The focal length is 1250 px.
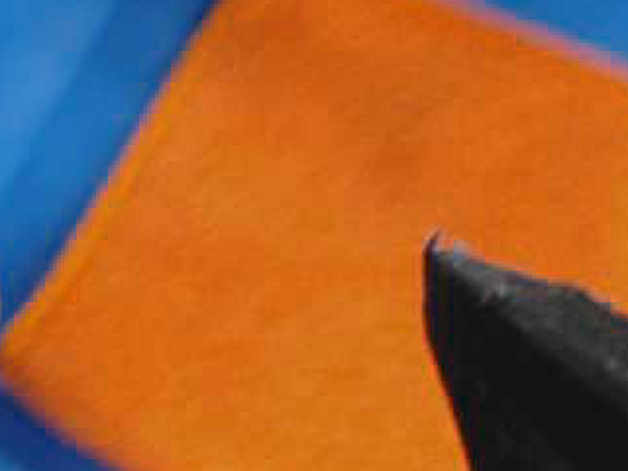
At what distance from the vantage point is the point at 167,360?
264 millimetres

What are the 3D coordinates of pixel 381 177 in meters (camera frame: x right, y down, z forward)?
(0.016, -0.014, 0.296)

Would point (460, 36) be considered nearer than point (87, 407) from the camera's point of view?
No

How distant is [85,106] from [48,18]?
0.093ft

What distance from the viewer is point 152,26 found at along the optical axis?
308 mm

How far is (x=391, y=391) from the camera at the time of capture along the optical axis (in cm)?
26.9

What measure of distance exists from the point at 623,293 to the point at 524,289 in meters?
0.166

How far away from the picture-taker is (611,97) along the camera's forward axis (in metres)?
0.317

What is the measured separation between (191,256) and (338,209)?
3.7 centimetres

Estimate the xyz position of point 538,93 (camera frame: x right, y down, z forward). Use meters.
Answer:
(0.055, -0.035, 0.315)

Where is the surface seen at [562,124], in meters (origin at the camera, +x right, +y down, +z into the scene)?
(0.060, -0.027, 0.310)

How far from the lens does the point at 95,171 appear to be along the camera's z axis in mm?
284

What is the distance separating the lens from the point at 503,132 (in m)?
0.307

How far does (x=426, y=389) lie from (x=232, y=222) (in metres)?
0.057

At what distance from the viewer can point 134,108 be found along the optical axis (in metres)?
0.295

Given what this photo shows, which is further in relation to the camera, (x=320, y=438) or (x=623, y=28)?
(x=623, y=28)

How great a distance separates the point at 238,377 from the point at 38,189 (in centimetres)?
6.3

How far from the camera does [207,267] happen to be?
27.7 centimetres

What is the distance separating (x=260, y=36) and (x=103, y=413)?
0.352ft

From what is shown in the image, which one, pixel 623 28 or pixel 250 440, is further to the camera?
pixel 623 28

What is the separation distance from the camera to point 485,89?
1.028ft
